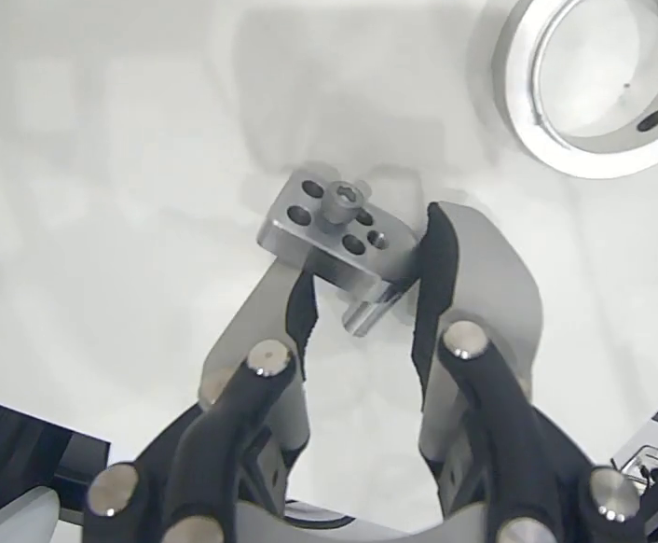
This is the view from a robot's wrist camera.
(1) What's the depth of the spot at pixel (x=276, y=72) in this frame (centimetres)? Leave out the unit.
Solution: 11.0
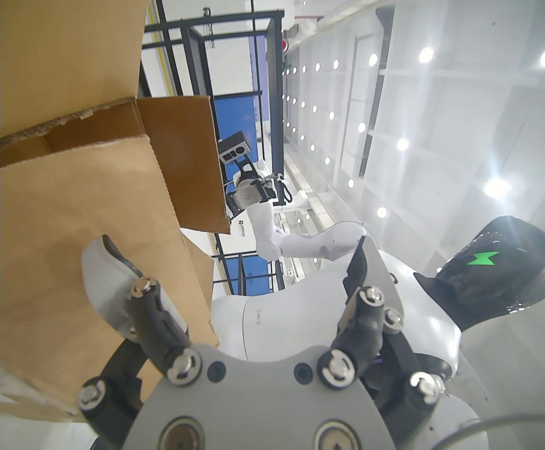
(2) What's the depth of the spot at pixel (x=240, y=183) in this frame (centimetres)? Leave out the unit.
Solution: 44.5
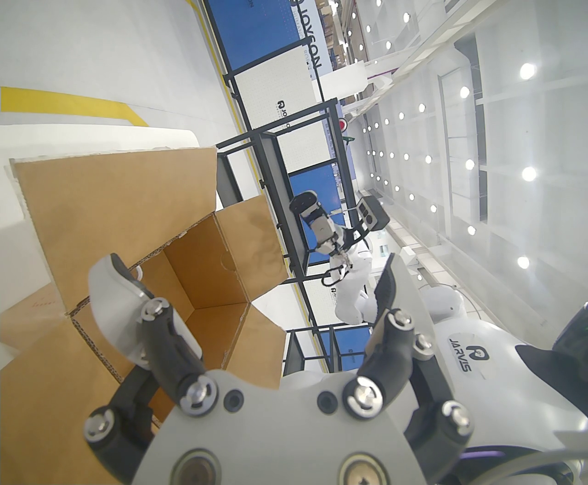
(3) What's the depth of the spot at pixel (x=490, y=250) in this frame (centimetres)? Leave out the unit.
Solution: 402.8
